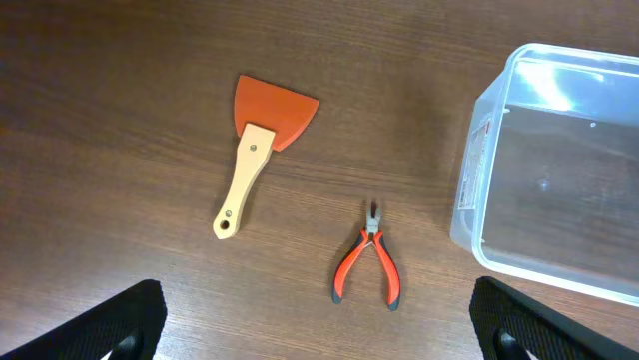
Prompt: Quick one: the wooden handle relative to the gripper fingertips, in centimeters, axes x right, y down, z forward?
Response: -7.0, -7.7, 26.2

